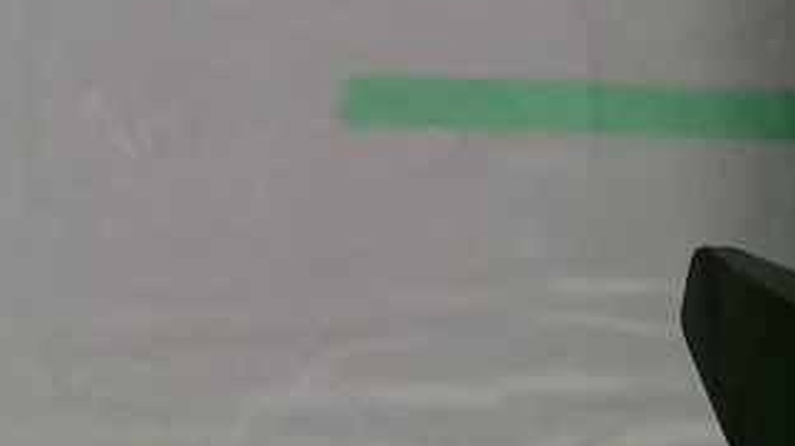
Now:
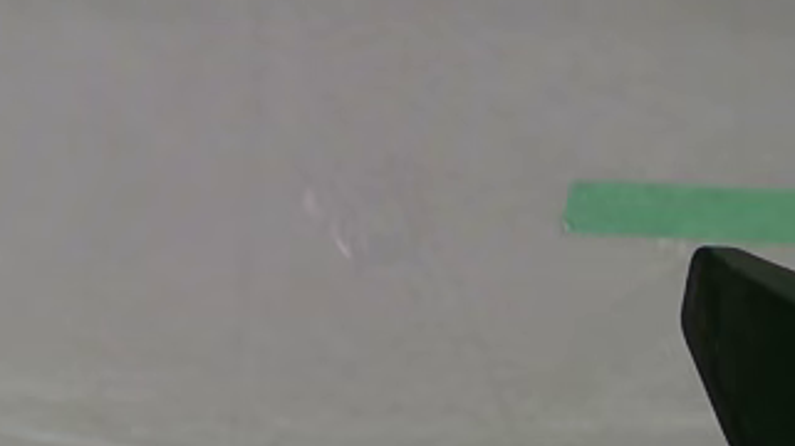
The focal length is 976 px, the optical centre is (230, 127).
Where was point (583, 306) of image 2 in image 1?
[344, 185]
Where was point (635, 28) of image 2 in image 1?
out of view
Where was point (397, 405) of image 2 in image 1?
[164, 283]
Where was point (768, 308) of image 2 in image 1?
on the gripper
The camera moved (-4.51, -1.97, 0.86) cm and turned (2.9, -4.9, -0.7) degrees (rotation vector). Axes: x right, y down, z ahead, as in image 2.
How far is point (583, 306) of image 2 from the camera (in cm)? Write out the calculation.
Match in image 1: (344, 185)
Lens distortion: small
Corrected for the turn = (344, 185) rotated by (-2.9, 4.9, 0.7) degrees = (429, 238)
Parallax in x = 429 - 583 = -154 px
Pixels from centre = 429 - 230 = 199 px
Depth = (focal length × move right - pixels from centre × move ahead) / parallax = (976 × (-4.51) - 199 × 0.86) / (-154) = (-4401.76 - 171.14) / (-154) = -4572.9 / (-154) = 29.7 cm
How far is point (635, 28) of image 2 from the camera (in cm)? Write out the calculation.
Match in image 1: out of view, so can't triangulate
Estimated depth ≈ 31.5 cm
